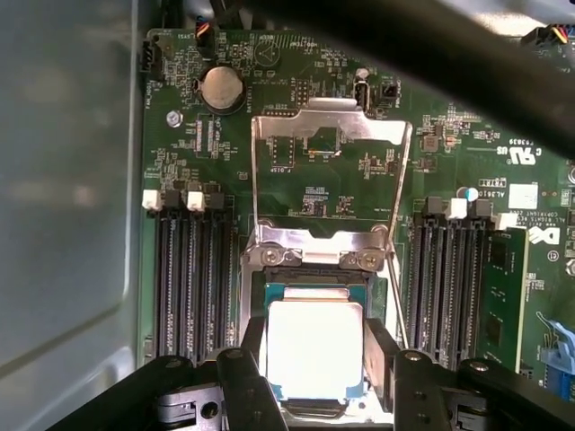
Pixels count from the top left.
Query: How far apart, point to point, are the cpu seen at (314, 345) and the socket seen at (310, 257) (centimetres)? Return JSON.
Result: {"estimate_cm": 4}
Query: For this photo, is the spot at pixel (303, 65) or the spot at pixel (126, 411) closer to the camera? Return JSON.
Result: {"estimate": "spot at pixel (126, 411)"}
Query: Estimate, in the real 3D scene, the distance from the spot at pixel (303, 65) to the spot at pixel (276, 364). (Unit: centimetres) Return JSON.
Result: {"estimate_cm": 14}
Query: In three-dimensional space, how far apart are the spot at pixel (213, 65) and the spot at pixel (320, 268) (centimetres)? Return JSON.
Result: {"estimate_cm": 11}
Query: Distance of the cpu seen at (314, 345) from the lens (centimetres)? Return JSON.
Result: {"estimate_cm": 15}
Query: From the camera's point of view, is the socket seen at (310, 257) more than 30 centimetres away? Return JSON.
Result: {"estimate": false}
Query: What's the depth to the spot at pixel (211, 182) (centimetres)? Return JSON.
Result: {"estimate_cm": 17}
